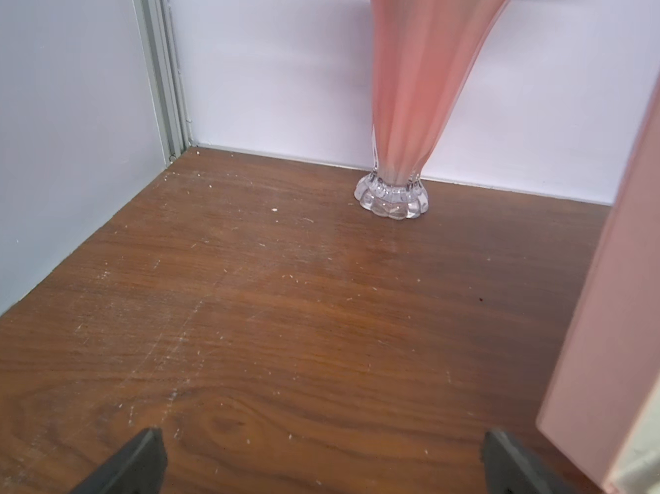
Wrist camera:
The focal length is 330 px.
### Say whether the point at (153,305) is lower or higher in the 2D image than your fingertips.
Higher.

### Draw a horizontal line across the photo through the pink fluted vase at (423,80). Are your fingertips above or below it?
Below.

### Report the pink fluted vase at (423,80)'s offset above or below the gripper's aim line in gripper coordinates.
72 millimetres up.

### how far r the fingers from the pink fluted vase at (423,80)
Around 337 millimetres.

